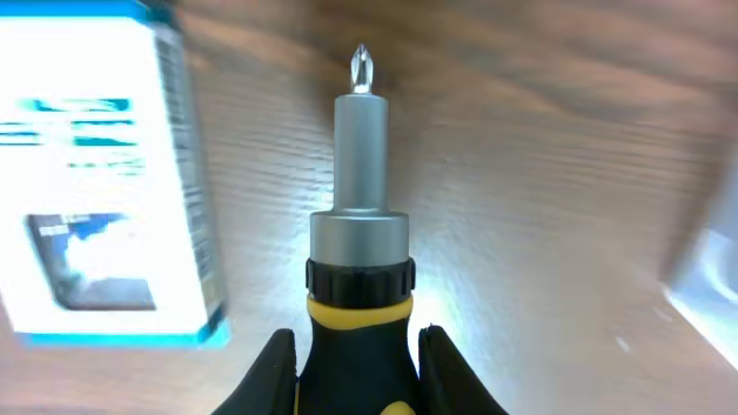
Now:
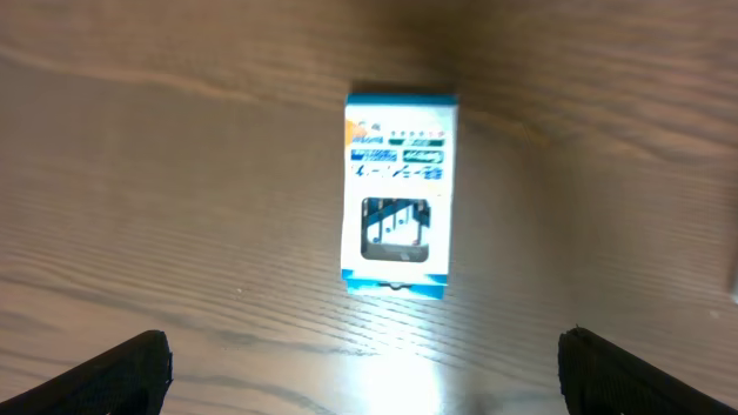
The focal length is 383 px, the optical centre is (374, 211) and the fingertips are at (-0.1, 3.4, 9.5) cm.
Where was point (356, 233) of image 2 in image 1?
[36, 270]
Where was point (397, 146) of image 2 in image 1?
[57, 113]
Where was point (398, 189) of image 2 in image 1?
[83, 196]
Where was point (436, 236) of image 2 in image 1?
[172, 270]
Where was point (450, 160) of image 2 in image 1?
[163, 136]
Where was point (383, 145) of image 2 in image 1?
[31, 112]
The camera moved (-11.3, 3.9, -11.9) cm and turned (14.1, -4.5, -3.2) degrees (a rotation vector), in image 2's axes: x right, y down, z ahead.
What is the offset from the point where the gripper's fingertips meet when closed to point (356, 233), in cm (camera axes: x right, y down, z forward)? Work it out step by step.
Same point in image 1: (36, 270)
Lens distortion: small
Corrected for the turn = (36, 270) rotated by (-14.1, 4.5, 3.2) degrees = (62, 346)
Shift in x = 62 - 356 = -294 px
Pixels from centre = 62 - 374 = -312 px
Depth = (focal length * move right - pixels from centre * move ahead) / shift = (383 * (-11.3) - (-312) * (-11.9)) / (-294) = (-4327.9 - 3712.8) / (-294) = -8040.7 / (-294) = 27.3 cm
Right of the camera = (x - centre x) * depth / focal length = (356 - 374) * 27.3 / 383 = -1.3 cm
Down from the camera = (y - centre y) * depth / focal length = (233 - 211) * 27.3 / 383 = 1.6 cm
From the fingertips = (right, down, depth) - fingertips = (-1.3, 1.6, 27.3) - (-0.1, 3.4, 9.5) = (-1.2, -1.8, 17.8) cm
Between the fingers? no
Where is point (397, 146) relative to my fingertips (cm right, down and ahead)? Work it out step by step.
Same point in image 1: (57, 113)
Lens distortion: small
Corrected for the turn = (57, 113) rotated by (-14.1, 4.5, 3.2) degrees = (117, 197)
Shift in x = 117 - 397 = -280 px
Pixels from centre = 117 - 374 = -257 px
Depth = (focal length * move right - pixels from centre * move ahead) / shift = (383 * (-11.3) - (-257) * (-11.9)) / (-280) = (-4327.9 - 3058.3) / (-280) = -7386.2 / (-280) = 26.4 cm
Right of the camera = (x - centre x) * depth / focal length = (397 - 374) * 26.4 / 383 = 1.6 cm
Down from the camera = (y - centre y) * depth / focal length = (146 - 211) * 26.4 / 383 = -4.5 cm
From the fingertips = (right, down, depth) - fingertips = (1.6, -4.5, 26.4) - (-0.1, 3.4, 9.5) = (1.7, -7.9, 16.9) cm
Between the fingers? no
